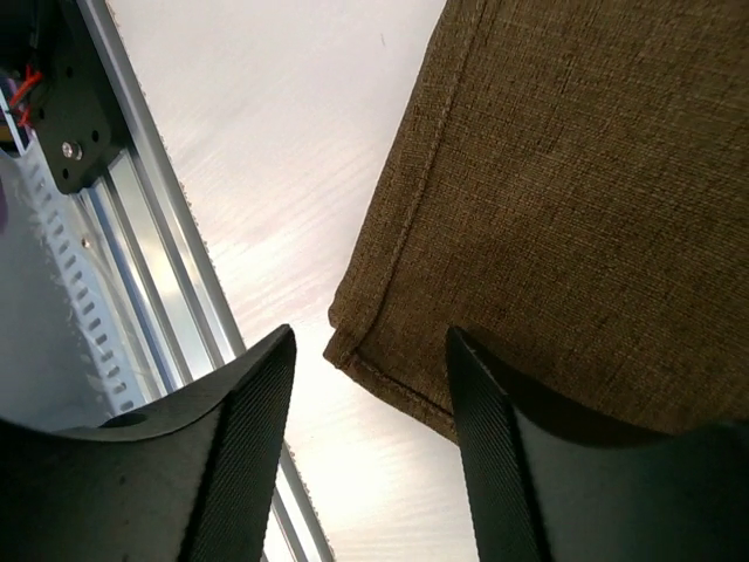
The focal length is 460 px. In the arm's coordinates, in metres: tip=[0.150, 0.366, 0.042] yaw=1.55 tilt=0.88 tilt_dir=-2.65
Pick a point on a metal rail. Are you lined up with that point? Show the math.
Metal rail: pixel (129, 234)
Where the gripper would land, going straight down: (388, 326)
Gap right in the picture ≈ -0.172 m
Gap up in the picture ≈ 0.027 m
Picture right, in the arm's axes = (cos(yaw), sin(yaw)) = (cos(1.55), sin(1.55)) = (0.021, 1.000)
Picture up, in the arm's axes = (-sin(yaw), cos(yaw)) = (-1.000, 0.021)
Move = gap right × picture right + gap up × picture up = -0.172 × (0.021, 1.000) + 0.027 × (-1.000, 0.021) = (-0.031, -0.171) m
New position = tip + move = (0.150, 0.366) + (-0.031, -0.171) = (0.119, 0.195) m
Distance to move = √((-0.031)² + (-0.171)²) = 0.174 m
Lined up (within 0.02 m)? 0.174 ≥ 0.02, so no
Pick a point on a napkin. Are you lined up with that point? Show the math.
Napkin: pixel (585, 176)
Where the gripper would land, going straight down: (388, 326)
Gap right in the picture ≈ 0.060 m
Gap up in the picture ≈ 0.050 m
Picture right, in the arm's axes = (cos(yaw), sin(yaw)) = (cos(1.55), sin(1.55)) = (0.021, 1.000)
Picture up, in the arm's axes = (-sin(yaw), cos(yaw)) = (-1.000, 0.021)
Move = gap right × picture right + gap up × picture up = 0.060 × (0.021, 1.000) + 0.050 × (-1.000, 0.021) = (-0.049, 0.061) m
New position = tip + move = (0.150, 0.366) + (-0.049, 0.061) = (0.101, 0.427) m
Distance to move = √((-0.049)² + 0.061²) = 0.078 m
Lined up (within 0.02 m)? 0.078 ≥ 0.02, so no
